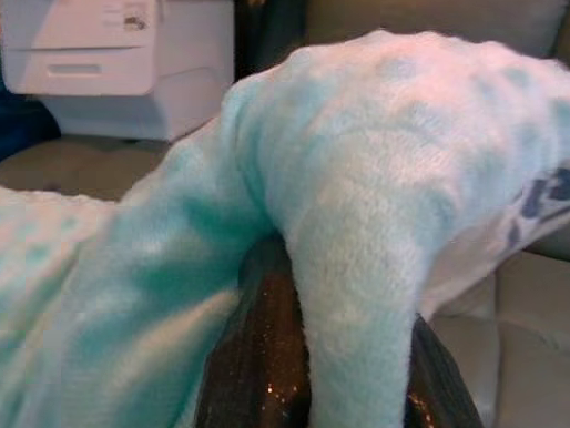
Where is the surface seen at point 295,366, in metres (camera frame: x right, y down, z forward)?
(0.001, 0.021, 0.061)

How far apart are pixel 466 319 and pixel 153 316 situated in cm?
76.0

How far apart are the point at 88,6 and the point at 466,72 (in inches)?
36.82

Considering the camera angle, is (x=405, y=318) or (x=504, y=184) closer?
(x=405, y=318)

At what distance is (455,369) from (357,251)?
25mm

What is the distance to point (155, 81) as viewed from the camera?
852 mm

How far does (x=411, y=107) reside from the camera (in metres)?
0.080

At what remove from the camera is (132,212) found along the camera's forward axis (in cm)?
11.0

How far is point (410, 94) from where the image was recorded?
83 millimetres

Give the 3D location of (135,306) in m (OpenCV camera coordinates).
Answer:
(-0.033, 0.020, 0.098)

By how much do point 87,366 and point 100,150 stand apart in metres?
0.940

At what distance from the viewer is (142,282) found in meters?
0.100

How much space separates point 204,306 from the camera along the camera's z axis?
0.100 m

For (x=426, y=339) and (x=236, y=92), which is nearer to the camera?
(x=426, y=339)

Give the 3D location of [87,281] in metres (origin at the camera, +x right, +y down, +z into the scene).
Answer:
(-0.047, 0.016, 0.105)

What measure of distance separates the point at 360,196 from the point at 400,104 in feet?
0.080

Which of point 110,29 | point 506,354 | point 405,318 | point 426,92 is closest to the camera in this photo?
point 405,318

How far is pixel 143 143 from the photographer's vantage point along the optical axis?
0.964 metres

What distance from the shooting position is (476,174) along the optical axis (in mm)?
79

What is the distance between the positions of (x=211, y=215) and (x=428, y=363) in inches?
2.31

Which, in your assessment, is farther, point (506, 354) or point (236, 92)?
point (506, 354)

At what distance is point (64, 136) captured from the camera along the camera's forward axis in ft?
3.337

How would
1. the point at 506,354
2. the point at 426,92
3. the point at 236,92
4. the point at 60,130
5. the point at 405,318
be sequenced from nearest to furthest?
1. the point at 405,318
2. the point at 426,92
3. the point at 236,92
4. the point at 506,354
5. the point at 60,130
